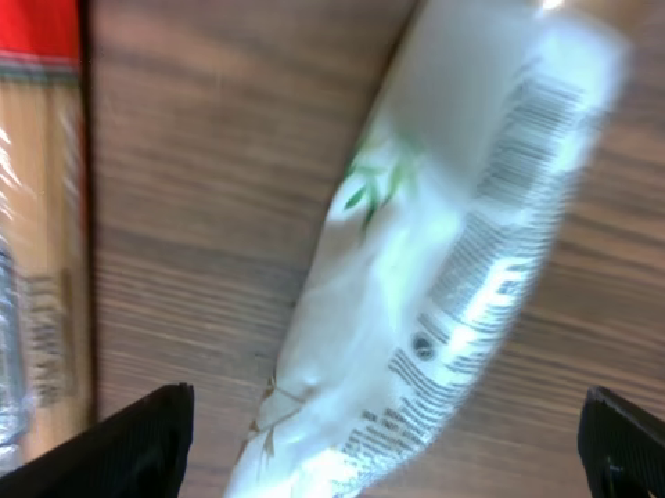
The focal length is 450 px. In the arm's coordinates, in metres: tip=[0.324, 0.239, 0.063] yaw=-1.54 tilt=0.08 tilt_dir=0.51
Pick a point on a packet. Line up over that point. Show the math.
Packet: at (509, 69)
Spot straight below the gripper: (391, 275)
Offset right in the image ≈ 0.026 m
Offset up in the image ≈ 0.068 m
Image right, in the arm's axes = (cos(yaw), sin(yaw)) = (cos(-1.54), sin(-1.54)) = (0.031, -1.000)
Image up, in the arm's axes = (-sin(yaw), cos(yaw)) = (1.000, 0.031)
Move = offset right × image right + offset up × image up = 0.026 × (0.031, -1.000) + 0.068 × (1.000, 0.031) = (0.069, -0.024) m
Target = tip + move = (0.324, 0.239) + (0.069, -0.024) = (0.393, 0.215) m
Length of the move = √(0.069² + (-0.024)²) = 0.073 m
Lined up before moving (within 0.02 m)? 0.073 ≥ 0.02, so no
